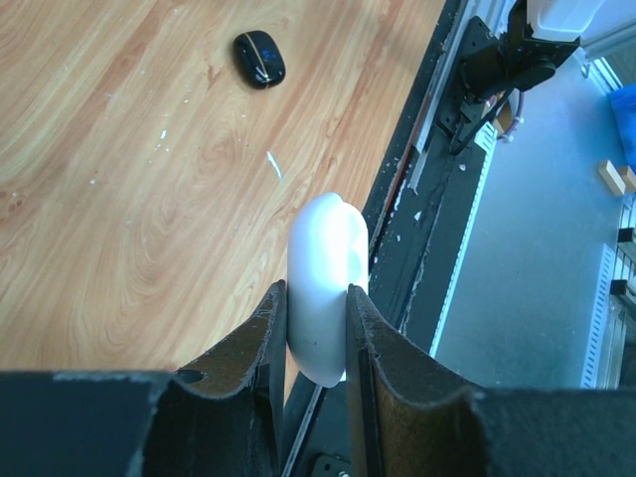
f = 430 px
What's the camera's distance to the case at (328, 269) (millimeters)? 136
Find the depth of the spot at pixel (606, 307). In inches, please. 29.6
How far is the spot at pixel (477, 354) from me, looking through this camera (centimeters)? 55.1
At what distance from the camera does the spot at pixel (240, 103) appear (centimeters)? 41.0
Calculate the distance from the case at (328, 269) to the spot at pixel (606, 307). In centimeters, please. 80.7
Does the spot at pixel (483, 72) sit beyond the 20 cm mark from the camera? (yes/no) Yes.
